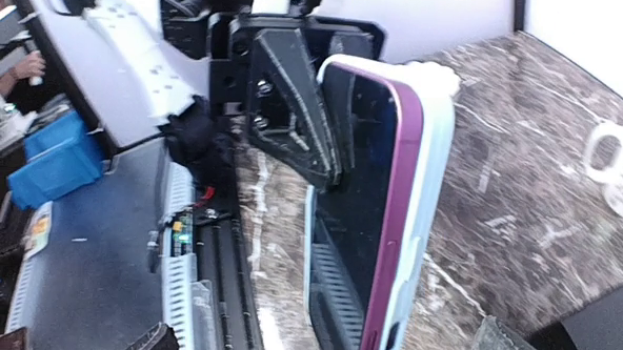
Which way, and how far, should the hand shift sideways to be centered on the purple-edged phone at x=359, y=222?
right by 0.4 in
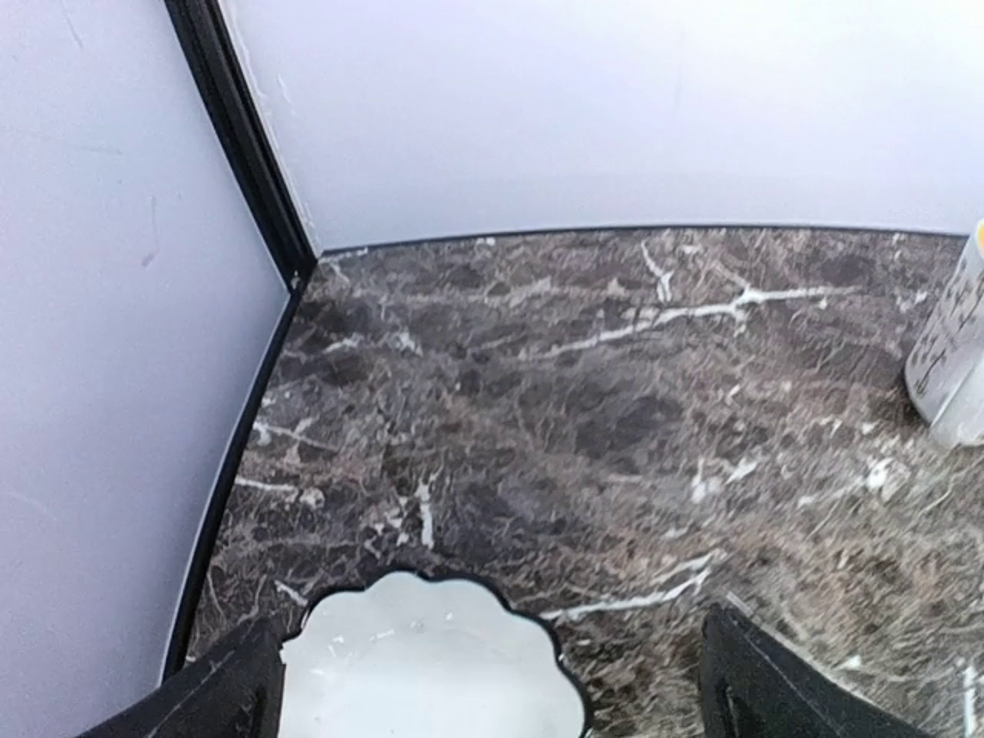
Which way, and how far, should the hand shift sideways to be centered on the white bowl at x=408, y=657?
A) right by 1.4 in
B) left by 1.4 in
B
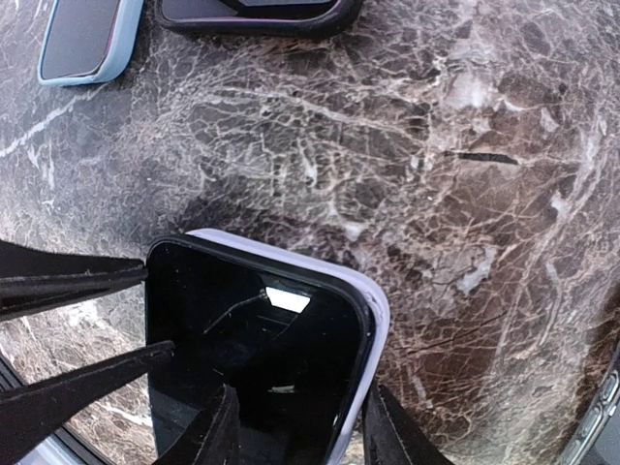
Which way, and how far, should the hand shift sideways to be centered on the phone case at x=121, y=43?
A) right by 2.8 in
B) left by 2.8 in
B
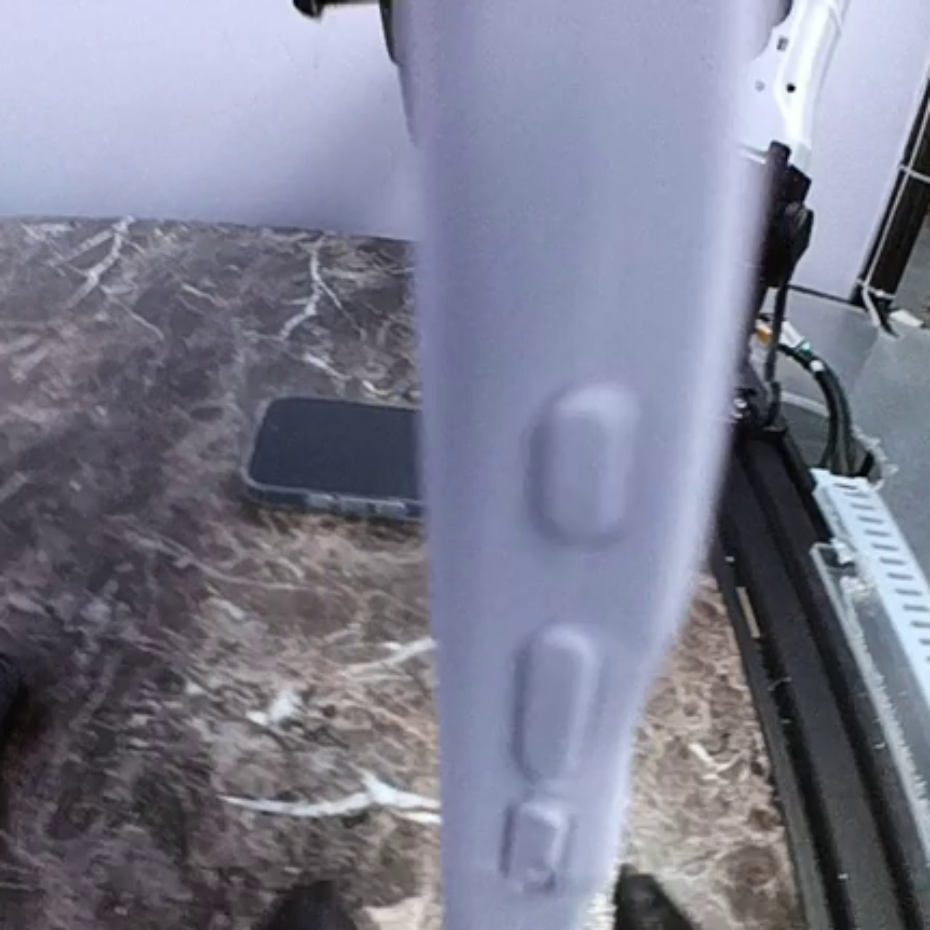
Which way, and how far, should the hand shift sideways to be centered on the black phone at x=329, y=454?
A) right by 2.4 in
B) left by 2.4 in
B
